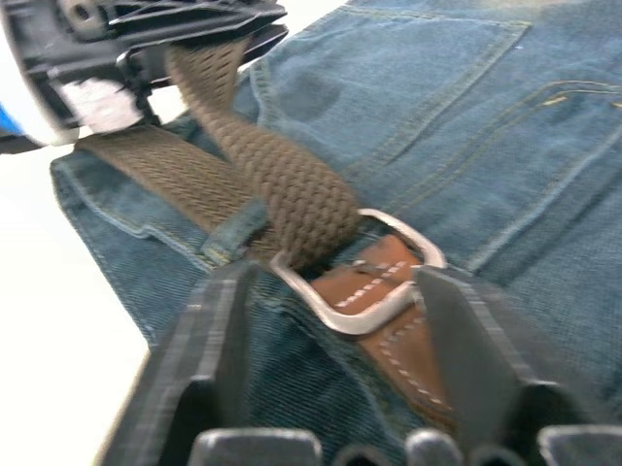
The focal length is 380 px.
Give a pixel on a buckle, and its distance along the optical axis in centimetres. (365, 282), 11.7 centimeters
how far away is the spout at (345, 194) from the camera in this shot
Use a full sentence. The camera can't see the spout from here.
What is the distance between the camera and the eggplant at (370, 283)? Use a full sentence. This image doesn't seem to have an eggplant in it.
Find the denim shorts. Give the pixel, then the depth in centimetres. (466, 108), 18.7 centimeters
